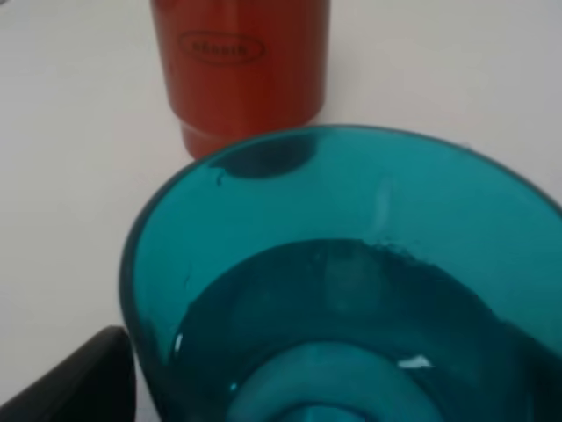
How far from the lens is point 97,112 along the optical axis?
0.31 meters

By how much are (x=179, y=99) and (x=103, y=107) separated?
0.294 feet

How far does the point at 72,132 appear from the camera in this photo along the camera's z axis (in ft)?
0.96

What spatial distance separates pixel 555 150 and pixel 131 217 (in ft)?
0.71

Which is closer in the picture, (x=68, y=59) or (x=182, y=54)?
(x=182, y=54)

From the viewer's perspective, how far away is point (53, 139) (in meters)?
0.29

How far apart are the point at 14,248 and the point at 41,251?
0.039 feet

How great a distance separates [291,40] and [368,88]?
0.13 meters

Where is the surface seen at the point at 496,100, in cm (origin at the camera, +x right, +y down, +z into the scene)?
(12.9, -6.4, 32.1)

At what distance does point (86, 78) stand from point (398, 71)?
200mm

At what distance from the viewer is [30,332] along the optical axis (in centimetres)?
18.9

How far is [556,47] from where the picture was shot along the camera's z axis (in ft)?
1.24

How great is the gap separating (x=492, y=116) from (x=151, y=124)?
0.632ft

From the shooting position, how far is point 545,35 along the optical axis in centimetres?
39.6

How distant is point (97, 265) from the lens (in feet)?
0.70

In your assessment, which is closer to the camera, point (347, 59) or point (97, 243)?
point (97, 243)

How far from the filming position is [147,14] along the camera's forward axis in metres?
0.43

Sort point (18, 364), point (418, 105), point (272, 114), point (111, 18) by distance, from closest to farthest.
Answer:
point (18, 364) < point (272, 114) < point (418, 105) < point (111, 18)

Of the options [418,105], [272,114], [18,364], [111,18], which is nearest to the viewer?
[18,364]

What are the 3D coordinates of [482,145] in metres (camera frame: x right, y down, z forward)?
(0.107, -0.033, 0.283)

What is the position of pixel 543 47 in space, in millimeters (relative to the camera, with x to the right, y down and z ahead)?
(186, -114, 381)

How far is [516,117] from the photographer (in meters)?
0.31

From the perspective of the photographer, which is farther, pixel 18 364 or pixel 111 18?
pixel 111 18
